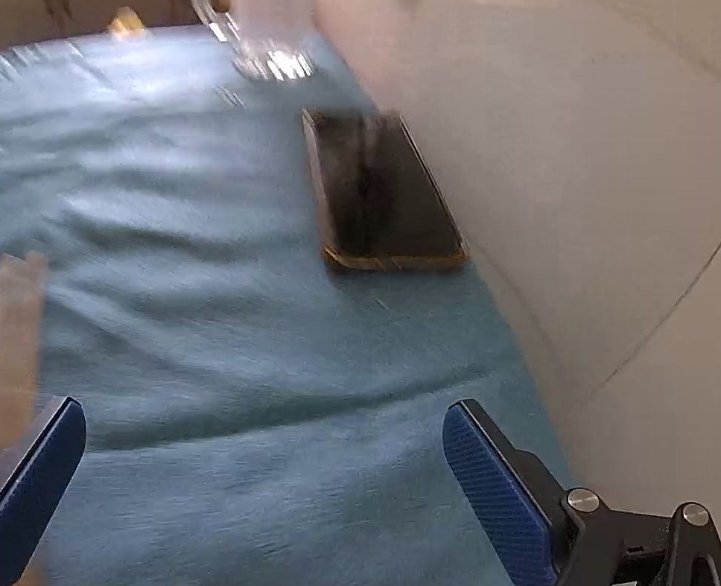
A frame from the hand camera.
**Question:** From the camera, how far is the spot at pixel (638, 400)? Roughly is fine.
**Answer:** about 11 inches

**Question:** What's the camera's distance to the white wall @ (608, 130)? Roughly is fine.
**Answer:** about 11 inches

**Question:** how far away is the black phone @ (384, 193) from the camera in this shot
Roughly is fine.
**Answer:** about 11 inches

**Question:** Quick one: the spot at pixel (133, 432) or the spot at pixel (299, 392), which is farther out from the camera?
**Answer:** the spot at pixel (299, 392)

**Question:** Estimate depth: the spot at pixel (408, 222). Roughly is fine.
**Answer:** about 10 inches

